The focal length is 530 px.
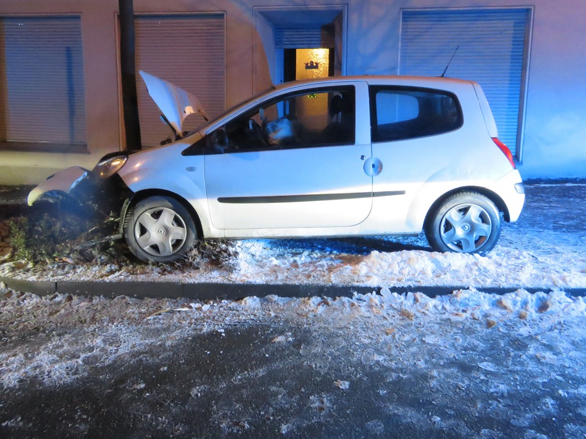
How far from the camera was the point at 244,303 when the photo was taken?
449 cm

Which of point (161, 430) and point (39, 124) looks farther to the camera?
point (39, 124)

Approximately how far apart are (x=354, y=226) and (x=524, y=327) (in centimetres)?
177

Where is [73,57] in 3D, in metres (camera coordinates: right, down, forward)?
(-4.30, -3.18, 10.36)

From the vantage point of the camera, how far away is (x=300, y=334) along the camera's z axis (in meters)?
3.94

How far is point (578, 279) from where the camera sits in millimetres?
4525

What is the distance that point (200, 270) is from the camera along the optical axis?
195 inches

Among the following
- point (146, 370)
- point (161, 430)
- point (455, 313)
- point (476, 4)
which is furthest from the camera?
point (476, 4)

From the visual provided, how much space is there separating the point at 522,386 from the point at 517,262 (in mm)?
2067

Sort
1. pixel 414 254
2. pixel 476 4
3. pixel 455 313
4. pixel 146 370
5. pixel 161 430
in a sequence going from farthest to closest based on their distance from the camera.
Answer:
pixel 476 4 > pixel 414 254 > pixel 455 313 > pixel 146 370 > pixel 161 430

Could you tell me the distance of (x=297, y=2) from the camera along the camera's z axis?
9.38 meters

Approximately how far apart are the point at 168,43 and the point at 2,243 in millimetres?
5568

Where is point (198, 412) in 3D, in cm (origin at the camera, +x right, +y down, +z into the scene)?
(-52, 107, 298)

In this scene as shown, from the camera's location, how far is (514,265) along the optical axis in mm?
4911

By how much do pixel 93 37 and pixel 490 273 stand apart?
860 centimetres

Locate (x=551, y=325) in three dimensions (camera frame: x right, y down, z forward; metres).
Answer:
(1.92, 0.79, 3.94)

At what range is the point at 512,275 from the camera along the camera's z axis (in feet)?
15.2

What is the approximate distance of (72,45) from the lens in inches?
406

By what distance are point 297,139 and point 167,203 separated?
137cm

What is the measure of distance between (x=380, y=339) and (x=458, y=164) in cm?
206

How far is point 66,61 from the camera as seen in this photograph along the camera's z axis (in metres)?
10.4

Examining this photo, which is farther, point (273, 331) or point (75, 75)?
point (75, 75)
